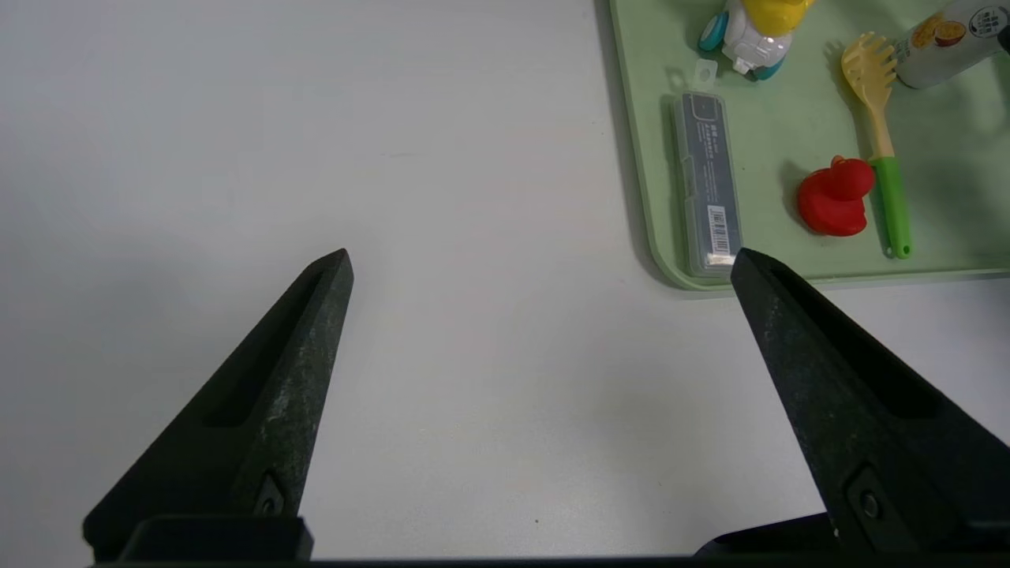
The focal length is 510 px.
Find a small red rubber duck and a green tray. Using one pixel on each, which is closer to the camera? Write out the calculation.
Small red rubber duck: pixel (836, 186), depth ~ 33.5 cm
Green tray: pixel (798, 119), depth ~ 37.6 cm
Depths: 33.5 < 37.6
Answer: small red rubber duck
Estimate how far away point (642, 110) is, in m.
0.34
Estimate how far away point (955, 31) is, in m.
0.37
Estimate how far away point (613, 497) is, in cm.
28.5
